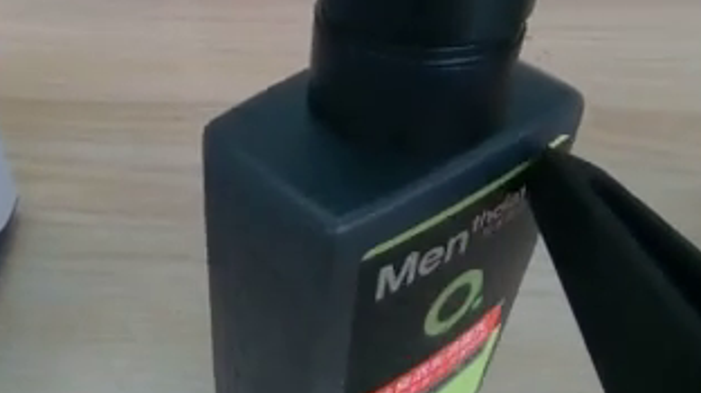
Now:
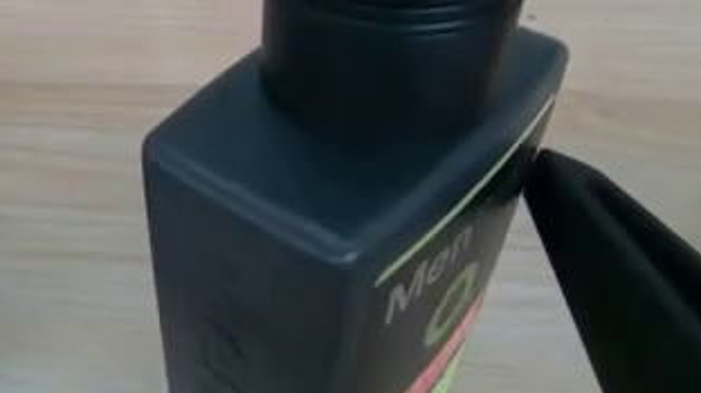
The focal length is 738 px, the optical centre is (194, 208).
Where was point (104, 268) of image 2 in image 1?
[152, 266]
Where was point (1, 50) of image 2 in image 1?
[41, 72]
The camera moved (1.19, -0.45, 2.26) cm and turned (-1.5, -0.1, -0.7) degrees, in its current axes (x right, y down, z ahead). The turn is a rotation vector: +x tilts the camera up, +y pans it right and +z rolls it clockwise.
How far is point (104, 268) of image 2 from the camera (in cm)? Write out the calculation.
Same point in image 1: (152, 266)
Lens distortion: small
With the camera's turn undone = (152, 266) rotated by (1.5, 0.1, 0.7) degrees = (153, 246)
Disparity in x = 153 − 104 = 49 px
Pixels from centre = 153 − 194 = -41 px
Depth = (focal length × move right − pixels from centre × move ahead) / disparity = (738 × 1.19 − (-41) × 2.26) / 49 = (878.22 − (-92.66)) / 49 = 970.88 / 49 = 19.8 cm
